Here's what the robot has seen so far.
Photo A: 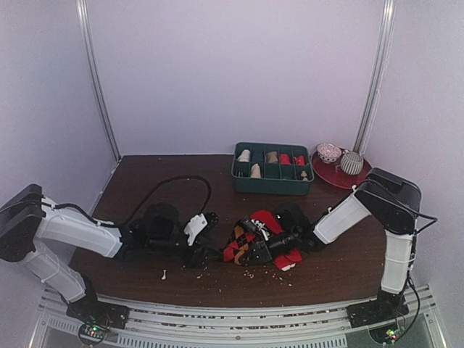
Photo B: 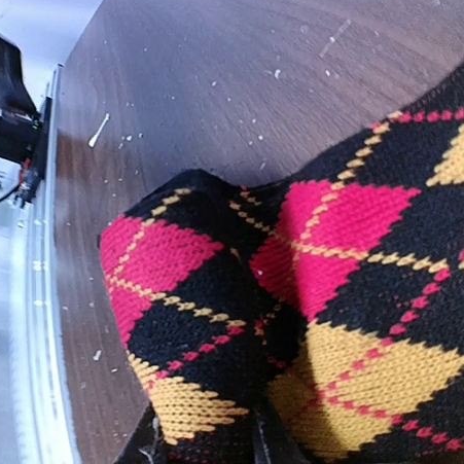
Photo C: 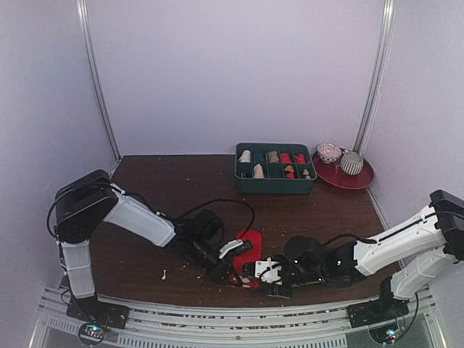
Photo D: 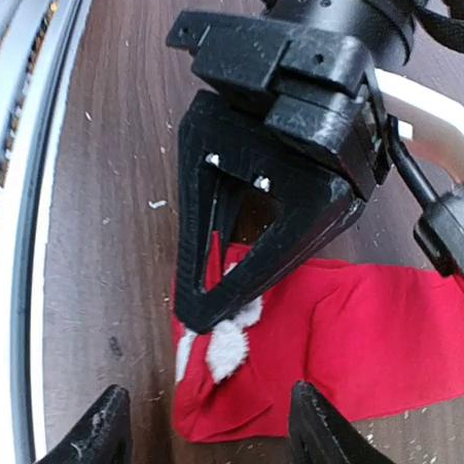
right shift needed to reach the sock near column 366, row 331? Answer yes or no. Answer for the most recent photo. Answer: Yes
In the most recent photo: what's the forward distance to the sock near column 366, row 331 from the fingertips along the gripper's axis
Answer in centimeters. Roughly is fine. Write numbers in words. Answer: Five centimetres
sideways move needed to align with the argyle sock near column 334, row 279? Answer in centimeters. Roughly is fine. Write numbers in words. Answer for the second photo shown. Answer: Right: three centimetres
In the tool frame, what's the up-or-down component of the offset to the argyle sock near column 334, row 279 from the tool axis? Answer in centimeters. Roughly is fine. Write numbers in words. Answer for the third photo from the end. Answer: Up: four centimetres
